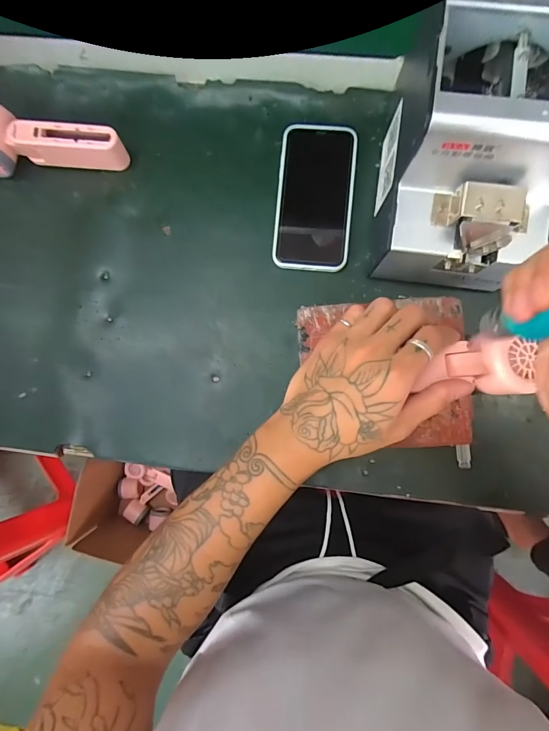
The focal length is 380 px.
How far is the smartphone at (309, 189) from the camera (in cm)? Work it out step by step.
Edges: (321, 126), (308, 270)
Real size across the line of sight ≈ 14.7 cm
Size in the image = √((321 - 308)² + (270 - 126)²) = 145 px
Depth = focal length × real size / size in the image = 380 × 14.7 / 145 = 38.5 cm
